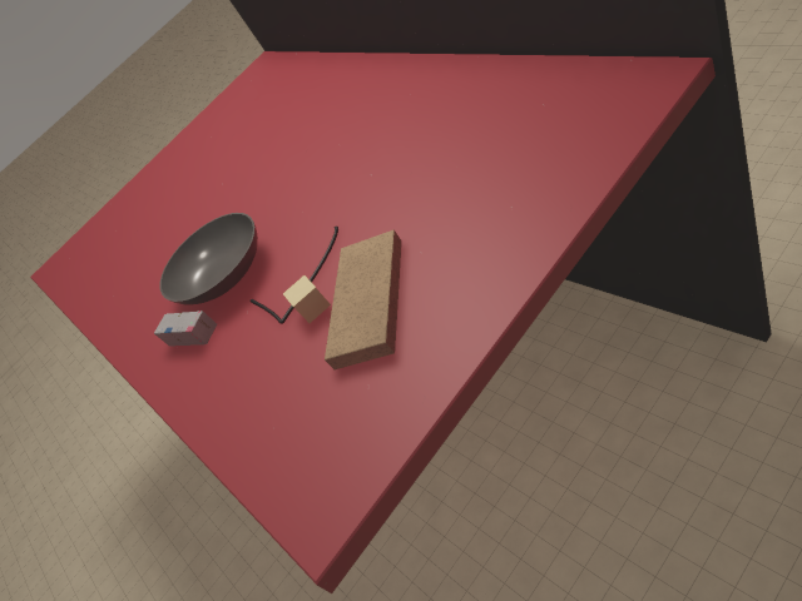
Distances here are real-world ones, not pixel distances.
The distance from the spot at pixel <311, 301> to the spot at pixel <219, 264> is 0.269 m.
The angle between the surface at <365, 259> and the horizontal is 0°.
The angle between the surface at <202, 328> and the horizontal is 89°.
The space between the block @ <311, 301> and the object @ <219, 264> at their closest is 0.117 m.
